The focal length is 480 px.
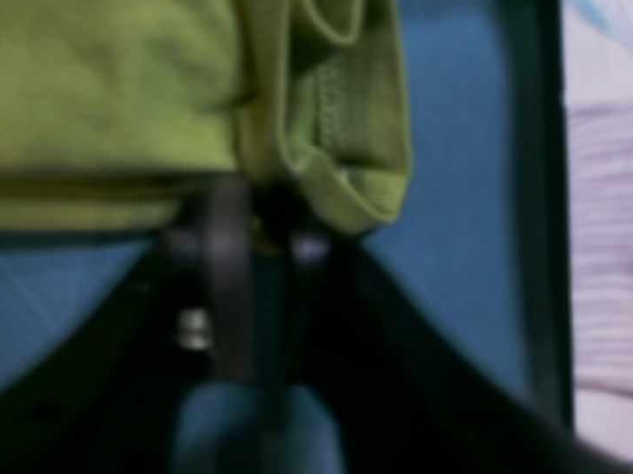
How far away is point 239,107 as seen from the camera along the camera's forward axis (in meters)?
0.100

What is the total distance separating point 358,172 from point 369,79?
0.74 inches

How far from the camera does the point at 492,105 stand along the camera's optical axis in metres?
0.113

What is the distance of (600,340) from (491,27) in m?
0.073

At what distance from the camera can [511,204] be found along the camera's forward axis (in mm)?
114

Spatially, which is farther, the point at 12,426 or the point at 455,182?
the point at 455,182

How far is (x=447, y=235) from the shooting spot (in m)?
0.117

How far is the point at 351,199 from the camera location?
99mm

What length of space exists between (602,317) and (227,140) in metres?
0.090

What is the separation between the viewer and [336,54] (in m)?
0.098

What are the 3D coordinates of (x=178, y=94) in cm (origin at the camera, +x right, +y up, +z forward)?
(-2.9, 3.0, 9.8)

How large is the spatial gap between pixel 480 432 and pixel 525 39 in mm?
89

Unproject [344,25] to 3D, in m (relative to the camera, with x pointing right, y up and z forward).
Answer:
(0.005, 0.041, 0.094)

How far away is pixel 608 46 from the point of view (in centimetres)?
10.6

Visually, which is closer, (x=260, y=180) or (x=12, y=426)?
(x=12, y=426)

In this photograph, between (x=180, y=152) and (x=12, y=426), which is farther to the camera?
(x=180, y=152)

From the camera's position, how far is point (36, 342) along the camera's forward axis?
12.9 cm

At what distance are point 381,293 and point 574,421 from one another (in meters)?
0.067

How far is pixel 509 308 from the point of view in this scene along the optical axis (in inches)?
4.58

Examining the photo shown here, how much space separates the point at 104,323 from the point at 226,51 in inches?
2.37

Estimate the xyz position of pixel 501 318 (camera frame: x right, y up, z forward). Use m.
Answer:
(0.042, -0.019, 0.117)
